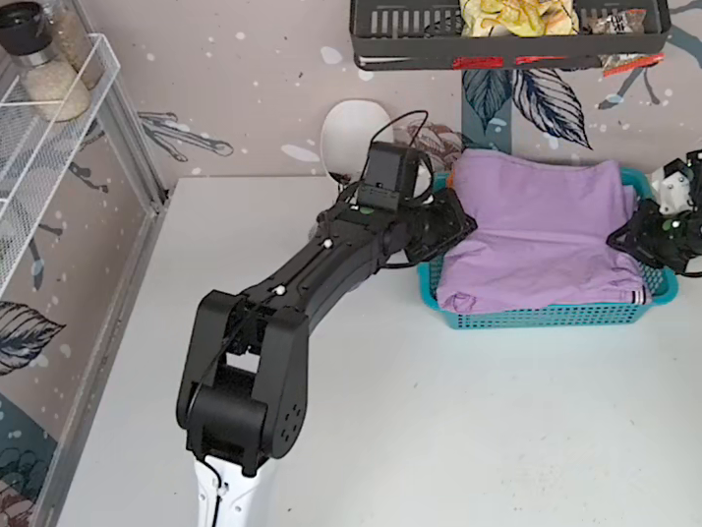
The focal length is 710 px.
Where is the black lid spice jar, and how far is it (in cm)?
(25, 29), 79.8 cm
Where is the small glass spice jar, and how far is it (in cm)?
(72, 39), 87.0 cm
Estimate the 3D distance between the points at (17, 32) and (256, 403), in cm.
53.9
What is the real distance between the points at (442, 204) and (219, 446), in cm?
42.3
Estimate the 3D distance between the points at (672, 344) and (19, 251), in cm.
82.4
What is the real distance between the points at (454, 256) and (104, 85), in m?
0.51
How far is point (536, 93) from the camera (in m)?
1.17
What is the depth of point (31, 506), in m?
0.93
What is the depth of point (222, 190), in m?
1.24
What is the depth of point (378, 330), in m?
1.04
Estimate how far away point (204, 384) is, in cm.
59.1
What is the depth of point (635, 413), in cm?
96.0
